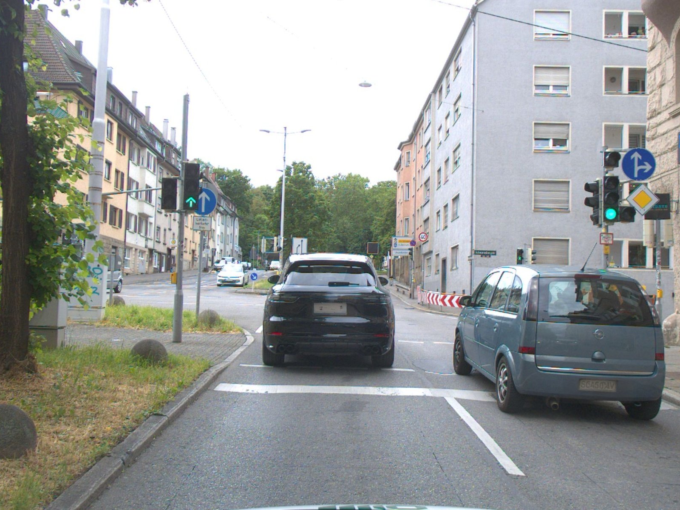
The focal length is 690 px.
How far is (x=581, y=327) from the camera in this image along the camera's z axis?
6.94 meters

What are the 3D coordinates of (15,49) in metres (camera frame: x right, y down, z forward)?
(-3.11, -1.88, 6.55)

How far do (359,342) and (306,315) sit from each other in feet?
2.65

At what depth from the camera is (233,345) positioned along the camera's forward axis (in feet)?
40.8

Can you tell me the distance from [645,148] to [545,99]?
73.0 feet

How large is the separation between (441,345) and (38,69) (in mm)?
9080

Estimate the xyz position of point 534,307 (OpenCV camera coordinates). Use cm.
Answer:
(201, 51, 711)

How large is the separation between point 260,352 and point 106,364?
387cm

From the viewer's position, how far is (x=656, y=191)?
1235 cm

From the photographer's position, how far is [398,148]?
64.3m

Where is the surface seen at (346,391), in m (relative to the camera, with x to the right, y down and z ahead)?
(0.08, 1.55, 8.22)

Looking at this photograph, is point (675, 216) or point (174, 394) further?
point (675, 216)

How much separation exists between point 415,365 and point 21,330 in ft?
18.8

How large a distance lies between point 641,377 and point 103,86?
13.3 metres

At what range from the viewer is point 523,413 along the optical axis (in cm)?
724

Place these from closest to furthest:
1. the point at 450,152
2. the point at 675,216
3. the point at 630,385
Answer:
1. the point at 630,385
2. the point at 675,216
3. the point at 450,152

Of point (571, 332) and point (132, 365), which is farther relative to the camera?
point (132, 365)

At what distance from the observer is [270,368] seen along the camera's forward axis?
9781mm

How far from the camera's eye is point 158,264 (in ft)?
234

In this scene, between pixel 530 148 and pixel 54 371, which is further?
pixel 530 148

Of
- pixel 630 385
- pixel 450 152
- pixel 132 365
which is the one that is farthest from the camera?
pixel 450 152

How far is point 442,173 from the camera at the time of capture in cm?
4409

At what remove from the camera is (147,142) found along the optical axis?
67.9 meters
